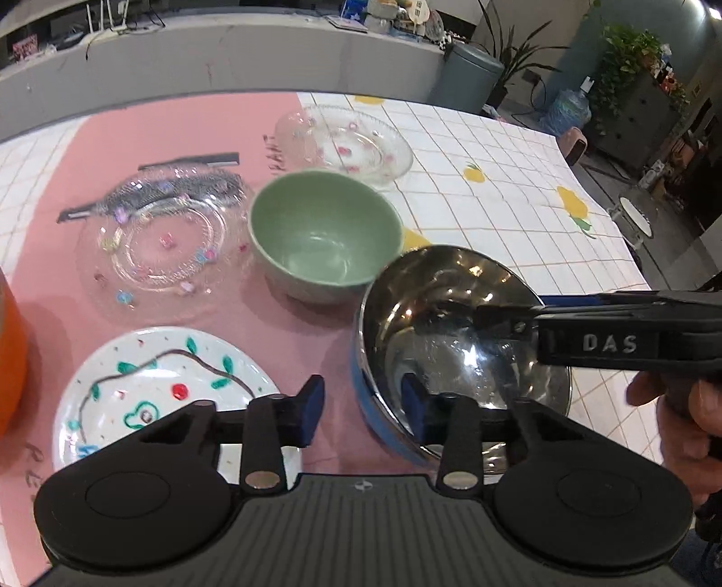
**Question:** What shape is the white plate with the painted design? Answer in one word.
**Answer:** Round

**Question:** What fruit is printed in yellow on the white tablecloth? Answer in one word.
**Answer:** Lemon

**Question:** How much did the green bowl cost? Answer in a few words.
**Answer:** Can't tell from the photo.

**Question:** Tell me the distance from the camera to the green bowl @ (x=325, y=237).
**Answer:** 25.1 cm

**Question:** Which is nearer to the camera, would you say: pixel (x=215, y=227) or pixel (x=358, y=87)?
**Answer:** pixel (x=215, y=227)

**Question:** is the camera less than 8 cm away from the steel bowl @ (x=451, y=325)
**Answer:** no

